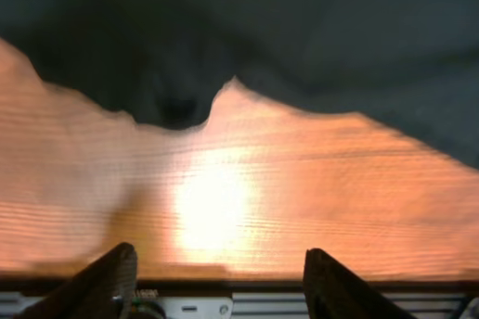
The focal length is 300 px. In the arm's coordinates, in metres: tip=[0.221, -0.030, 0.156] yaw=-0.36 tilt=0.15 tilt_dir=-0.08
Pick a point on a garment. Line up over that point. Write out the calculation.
Garment: pixel (394, 53)
Spot straight below the gripper: (192, 114)
Offset right in the image ≈ 0.164 m
Offset up in the image ≈ 0.047 m
Image right, in the arm's axes = (cos(yaw), sin(yaw)) = (cos(-0.36), sin(-0.36)) = (0.936, -0.352)
Image up, in the arm's axes = (-sin(yaw), cos(yaw)) = (0.352, 0.936)
Move = offset right * image right + offset up * image up = 0.164 * (0.936, -0.352) + 0.047 * (0.352, 0.936) = (0.170, -0.014) m
Goal = tip + move = (0.221, -0.030) + (0.170, -0.014) = (0.391, -0.044) m
Length of the move = sqrt(0.170^2 + (-0.014)^2) = 0.171 m
Already lined up (within 0.02 m)? 0.171 >= 0.02, so no
